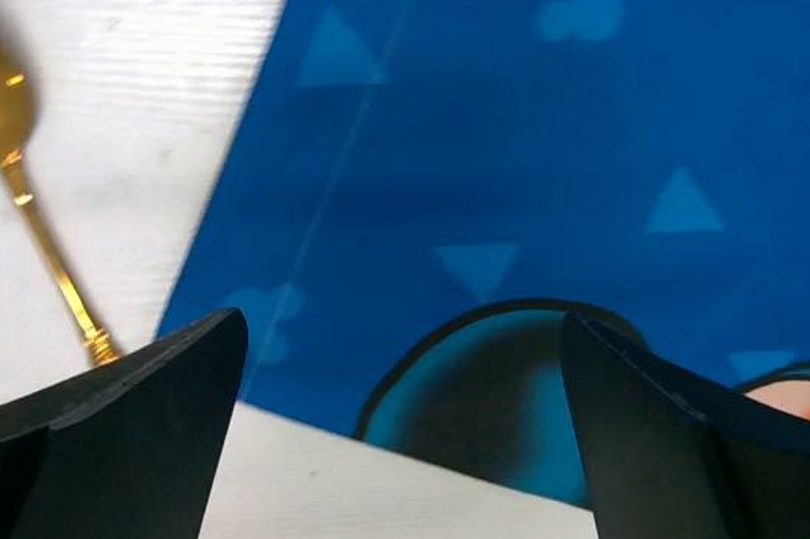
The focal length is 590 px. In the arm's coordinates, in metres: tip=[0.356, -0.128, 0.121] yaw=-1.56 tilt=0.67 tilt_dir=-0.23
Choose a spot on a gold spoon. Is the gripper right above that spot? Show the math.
Gold spoon: pixel (6, 141)
Spot straight below the gripper: (366, 239)
Offset right in the picture ≈ -0.132 m
Offset up in the picture ≈ 0.041 m
Picture right, in the arm's axes = (cos(yaw), sin(yaw)) = (cos(-1.56), sin(-1.56)) = (0.011, -1.000)
Picture up, in the arm's axes = (-sin(yaw), cos(yaw)) = (1.000, 0.011)
Move = offset right * picture right + offset up * picture up = -0.132 * (0.011, -1.000) + 0.041 * (1.000, 0.011) = (0.040, 0.132) m
Goal = tip + move = (0.356, -0.128) + (0.040, 0.132) = (0.396, 0.004) m
Distance to move = sqrt(0.040^2 + 0.132^2) = 0.138 m
Lined up (within 0.02 m)? 0.138 >= 0.02, so no
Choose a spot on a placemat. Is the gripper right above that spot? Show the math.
Placemat: pixel (582, 111)
Spot straight below the gripper: (366, 239)
Offset right in the picture ≈ 0.090 m
Offset up in the picture ≈ 0.052 m
Picture right, in the arm's axes = (cos(yaw), sin(yaw)) = (cos(-1.56), sin(-1.56)) = (0.011, -1.000)
Picture up, in the arm's axes = (-sin(yaw), cos(yaw)) = (1.000, 0.011)
Move = offset right * picture right + offset up * picture up = 0.090 * (0.011, -1.000) + 0.052 * (1.000, 0.011) = (0.053, -0.089) m
Goal = tip + move = (0.356, -0.128) + (0.053, -0.089) = (0.409, -0.217) m
Distance to move = sqrt(0.053^2 + (-0.089)^2) = 0.104 m
Lined up (within 0.02 m)? 0.104 >= 0.02, so no
